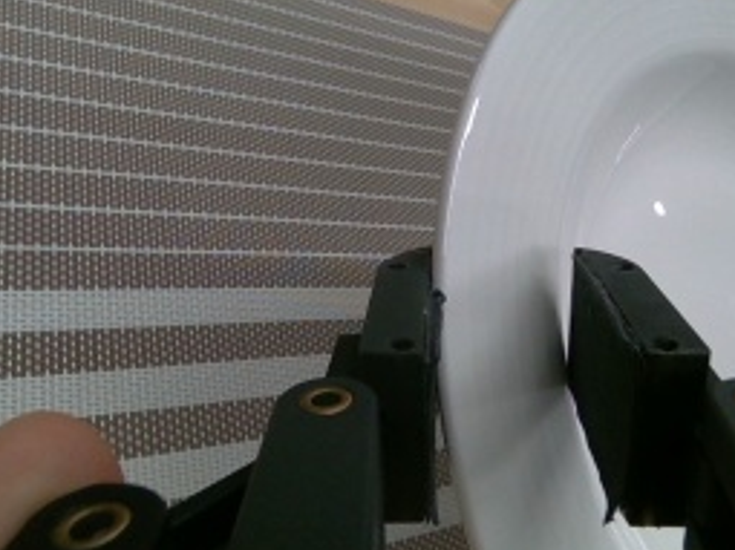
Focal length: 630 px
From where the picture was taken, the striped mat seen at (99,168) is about 187 mm away.
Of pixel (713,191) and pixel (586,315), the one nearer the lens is pixel (586,315).
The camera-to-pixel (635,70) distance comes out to 126 mm.
